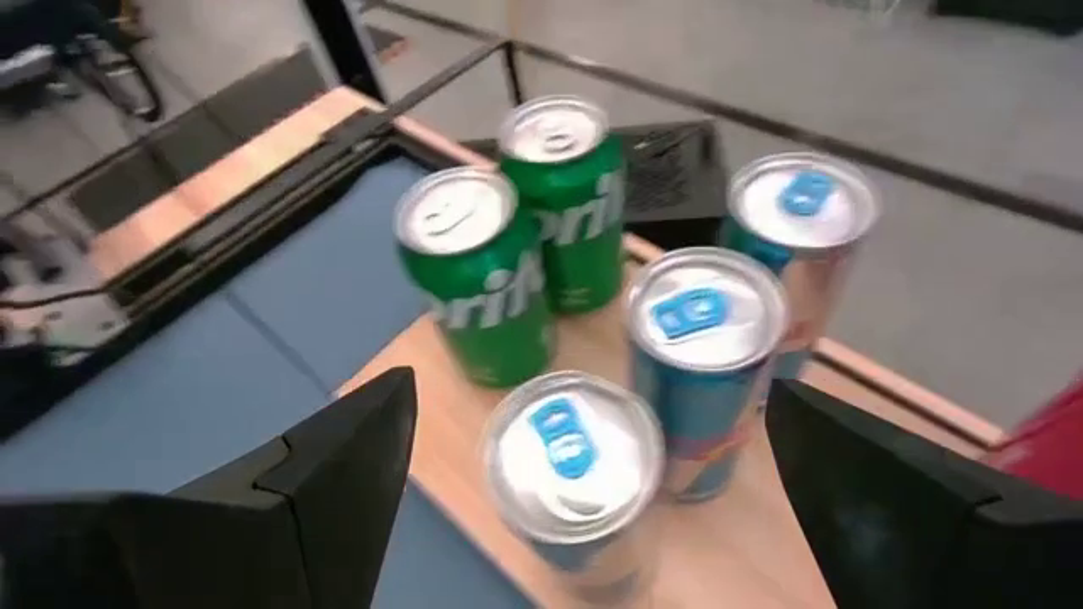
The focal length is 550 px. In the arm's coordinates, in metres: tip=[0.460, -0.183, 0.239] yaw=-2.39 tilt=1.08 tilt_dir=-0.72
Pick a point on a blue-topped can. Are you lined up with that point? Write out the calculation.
Blue-topped can: at (567, 457)
Where the gripper would land if lowered vertically: (621, 496)
Gap right in the picture ≈ -0.013 m
Gap up in the picture ≈ 0.011 m
Picture right, in the arm's axes = (cos(yaw), sin(yaw)) = (cos(-2.39), sin(-2.39)) = (-0.731, -0.683)
Picture up, in the arm's axes = (-sin(yaw), cos(yaw)) = (0.683, -0.731)
Move = gap right × picture right + gap up × picture up = -0.013 × (-0.731, -0.683) + 0.011 × (0.683, -0.731) = (0.017, 0.001) m
Goal = tip + move = (0.460, -0.183) + (0.017, 0.001) = (0.477, -0.182) m
Distance to move = √(0.017² + 0.001²) = 0.017 m
Lined up (within 0.02 m)? 0.017 < 0.02, so yes
